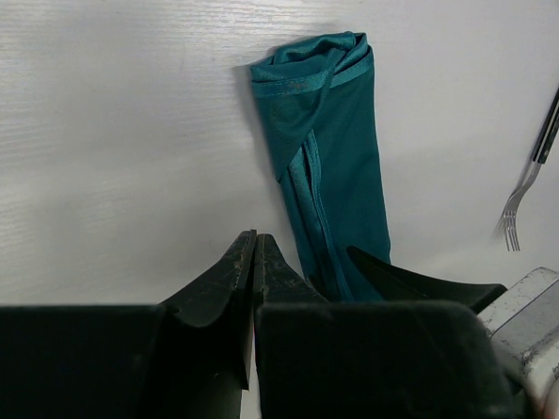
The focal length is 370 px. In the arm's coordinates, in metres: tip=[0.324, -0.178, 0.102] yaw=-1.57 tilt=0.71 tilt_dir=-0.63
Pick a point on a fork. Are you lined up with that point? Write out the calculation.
Fork: pixel (507, 221)
Spot straight below the gripper: (193, 180)
Gap right in the picture ~ 0.358 m
Gap up in the picture ~ -0.099 m
Picture right, in the arm's axes = (cos(yaw), sin(yaw)) = (cos(-1.57), sin(-1.57)) = (0.001, -1.000)
Picture up, in the arm's axes = (-sin(yaw), cos(yaw)) = (1.000, 0.001)
Move = gap right * picture right + gap up * picture up = 0.358 * (0.001, -1.000) + (-0.099) * (1.000, 0.001) = (-0.099, -0.358) m
Goal = tip + move = (0.324, -0.178) + (-0.099, -0.358) = (0.225, -0.536) m
Length of the move = sqrt((-0.099)**2 + (-0.358)**2) = 0.371 m
Lined up (within 0.02 m)? 0.371 >= 0.02, so no
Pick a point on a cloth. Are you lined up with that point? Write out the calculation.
Cloth: pixel (312, 88)
Spot straight below the gripper: (193, 180)
Gap right in the picture ~ 0.070 m
Gap up in the picture ~ 0.054 m
Picture right, in the arm's axes = (cos(yaw), sin(yaw)) = (cos(-1.57), sin(-1.57)) = (0.001, -1.000)
Picture up, in the arm's axes = (-sin(yaw), cos(yaw)) = (1.000, 0.001)
Move = gap right * picture right + gap up * picture up = 0.070 * (0.001, -1.000) + 0.054 * (1.000, 0.001) = (0.054, -0.070) m
Goal = tip + move = (0.324, -0.178) + (0.054, -0.070) = (0.378, -0.248) m
Length of the move = sqrt(0.054**2 + (-0.070)**2) = 0.088 m
Lined up (within 0.02 m)? 0.088 >= 0.02, so no
